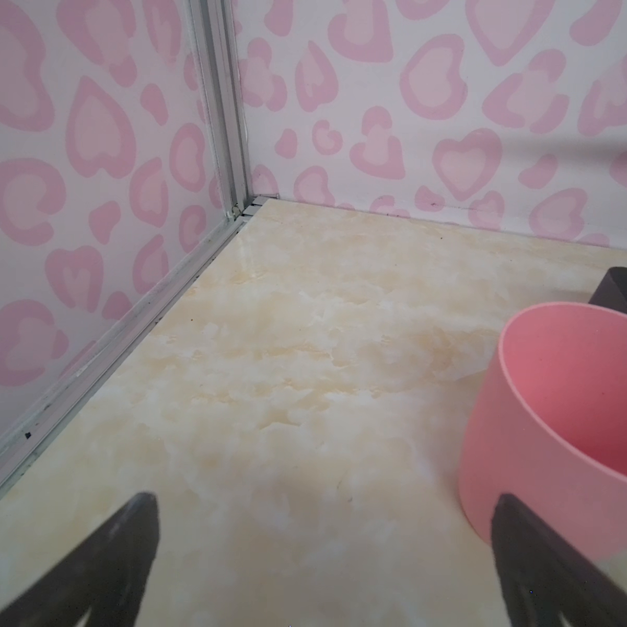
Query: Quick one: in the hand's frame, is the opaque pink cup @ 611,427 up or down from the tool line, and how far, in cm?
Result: 3.3 centimetres down
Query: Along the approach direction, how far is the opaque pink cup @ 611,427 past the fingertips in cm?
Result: approximately 6.3 centimetres
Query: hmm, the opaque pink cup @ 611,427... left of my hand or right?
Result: right
